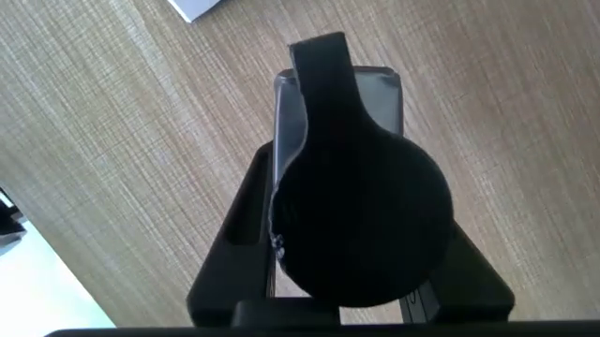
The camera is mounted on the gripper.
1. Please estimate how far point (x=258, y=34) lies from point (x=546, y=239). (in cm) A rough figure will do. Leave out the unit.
23
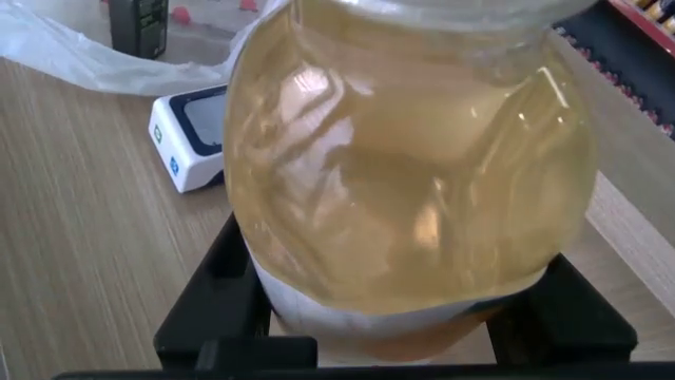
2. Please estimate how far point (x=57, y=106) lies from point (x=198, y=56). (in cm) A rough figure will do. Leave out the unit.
20
